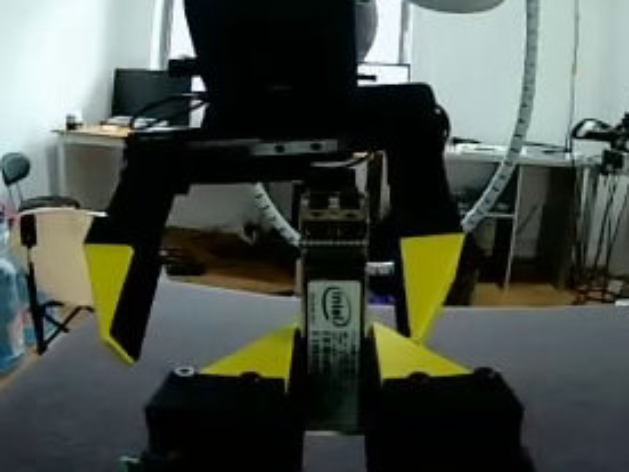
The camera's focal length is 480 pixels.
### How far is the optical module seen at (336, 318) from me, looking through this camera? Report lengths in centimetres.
Approximately 11.3 centimetres

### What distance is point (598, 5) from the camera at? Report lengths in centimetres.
Approximately 232.2 centimetres

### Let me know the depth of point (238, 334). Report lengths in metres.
Approximately 0.511 metres

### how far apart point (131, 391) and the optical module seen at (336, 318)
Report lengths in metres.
Approximately 0.344 metres

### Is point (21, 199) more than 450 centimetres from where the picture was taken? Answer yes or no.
No

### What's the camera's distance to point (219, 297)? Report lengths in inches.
Approximately 23.4 inches

